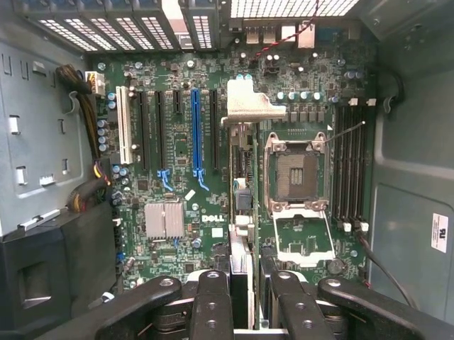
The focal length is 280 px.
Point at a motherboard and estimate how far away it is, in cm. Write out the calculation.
Location: (176, 233)
Edge pixels: (112, 172), (372, 151)
Apparent size = √((372 − 112)² + (172 − 151)²) = 261 px
Real size ≈ 30.6 cm
Depth = focal length × real size ÷ apparent size = 280 × 30.6 ÷ 261 = 32.8 cm
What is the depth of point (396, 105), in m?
0.291
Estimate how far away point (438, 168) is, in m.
0.233
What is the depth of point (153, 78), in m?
0.315
